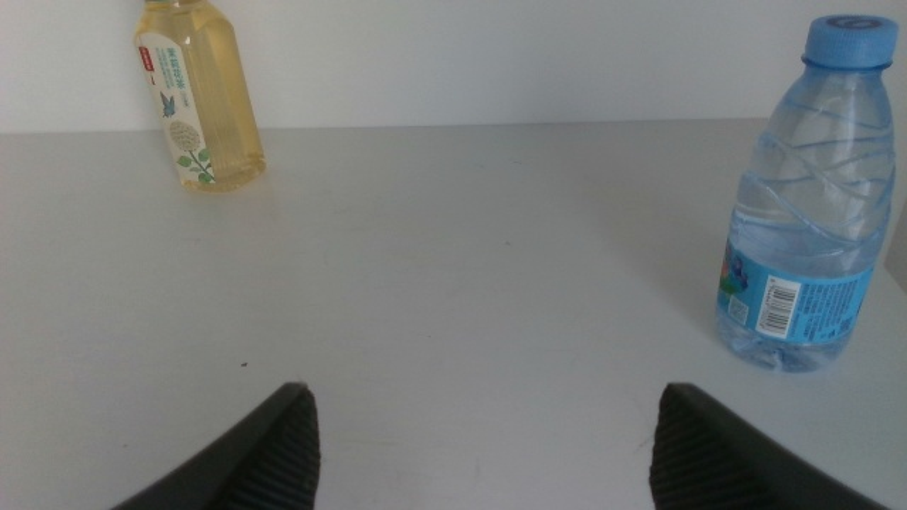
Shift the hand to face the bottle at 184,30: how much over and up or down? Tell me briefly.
Approximately 201 millimetres to the left and 61 millimetres up.
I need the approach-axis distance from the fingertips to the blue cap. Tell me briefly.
Around 161 millimetres forward.
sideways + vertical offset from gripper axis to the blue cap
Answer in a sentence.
Adjust 146 millimetres to the right and 62 millimetres up.
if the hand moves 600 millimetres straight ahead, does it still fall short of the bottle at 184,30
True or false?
False.
